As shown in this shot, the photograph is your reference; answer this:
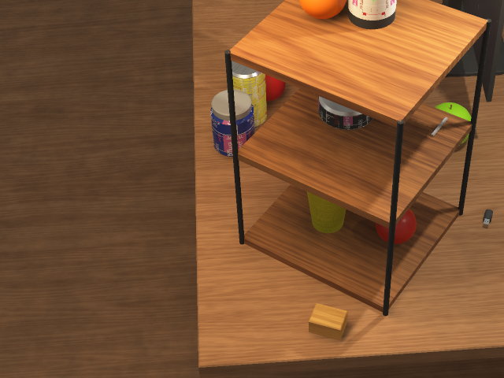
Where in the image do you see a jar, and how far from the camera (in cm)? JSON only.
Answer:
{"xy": [223, 120], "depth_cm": 173.4}

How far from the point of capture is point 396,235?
158.5cm

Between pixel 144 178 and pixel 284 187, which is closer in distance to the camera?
pixel 284 187

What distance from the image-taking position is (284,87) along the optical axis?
187.2 cm

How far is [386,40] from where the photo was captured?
4.534 ft

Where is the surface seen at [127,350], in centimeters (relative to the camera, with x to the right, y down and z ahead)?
(-27.4, 35.7, 228.6)

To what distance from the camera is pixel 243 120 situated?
5.693 ft

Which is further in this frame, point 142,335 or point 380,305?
point 142,335

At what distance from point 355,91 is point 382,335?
398mm

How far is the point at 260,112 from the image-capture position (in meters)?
1.821

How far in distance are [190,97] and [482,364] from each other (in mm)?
1129

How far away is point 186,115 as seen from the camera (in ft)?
9.280

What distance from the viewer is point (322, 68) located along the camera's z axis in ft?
4.417

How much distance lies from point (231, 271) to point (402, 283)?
0.265 m

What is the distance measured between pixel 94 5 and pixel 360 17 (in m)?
1.950

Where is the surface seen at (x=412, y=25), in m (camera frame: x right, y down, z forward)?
(0.217, -0.221, 1.403)

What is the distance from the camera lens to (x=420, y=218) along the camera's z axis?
65.19 inches

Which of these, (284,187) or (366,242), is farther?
(284,187)
